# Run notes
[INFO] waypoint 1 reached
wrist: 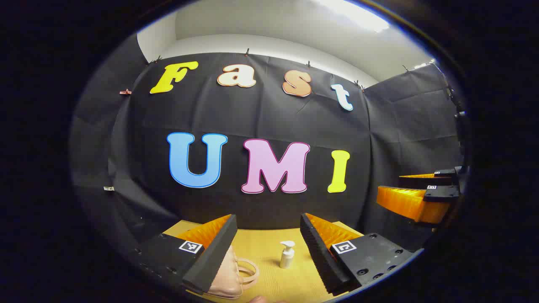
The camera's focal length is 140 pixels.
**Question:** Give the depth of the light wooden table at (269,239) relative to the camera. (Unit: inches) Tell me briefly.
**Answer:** Close to 24.6 in.

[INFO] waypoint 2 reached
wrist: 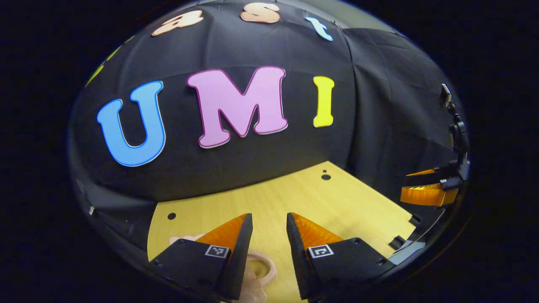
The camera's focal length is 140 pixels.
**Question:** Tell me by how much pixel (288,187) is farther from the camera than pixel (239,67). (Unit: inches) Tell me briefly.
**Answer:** Approximately 11.3 in.

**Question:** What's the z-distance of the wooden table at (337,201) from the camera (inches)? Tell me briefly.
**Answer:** Estimated at 21.0 in.

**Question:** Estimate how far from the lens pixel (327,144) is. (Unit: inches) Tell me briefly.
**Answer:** It's about 28.9 in away.

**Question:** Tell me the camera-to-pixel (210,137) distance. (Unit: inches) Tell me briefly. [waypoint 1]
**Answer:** That's 26.3 in.

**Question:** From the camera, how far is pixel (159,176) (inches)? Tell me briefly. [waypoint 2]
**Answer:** The camera is 17.0 in from pixel (159,176).

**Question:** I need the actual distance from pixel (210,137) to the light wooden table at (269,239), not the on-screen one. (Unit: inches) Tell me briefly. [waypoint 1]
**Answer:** About 28.3 in, straight-line.

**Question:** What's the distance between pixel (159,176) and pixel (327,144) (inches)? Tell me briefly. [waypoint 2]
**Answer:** Around 34.9 in, point to point.

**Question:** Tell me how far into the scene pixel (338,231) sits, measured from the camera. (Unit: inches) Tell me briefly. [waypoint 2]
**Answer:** About 15.3 in.

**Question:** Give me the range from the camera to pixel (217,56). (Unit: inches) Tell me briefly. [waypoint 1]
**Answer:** 30.5 in or so.

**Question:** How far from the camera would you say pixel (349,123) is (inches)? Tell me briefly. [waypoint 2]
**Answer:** About 29.2 in.

